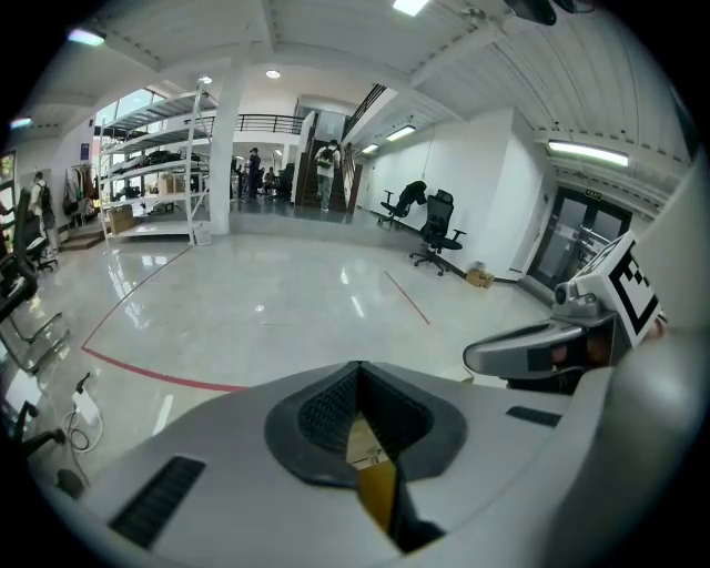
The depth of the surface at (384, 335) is 3.3ft.
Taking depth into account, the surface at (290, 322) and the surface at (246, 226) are 6.7ft apart.
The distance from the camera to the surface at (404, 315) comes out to 4.0ft.
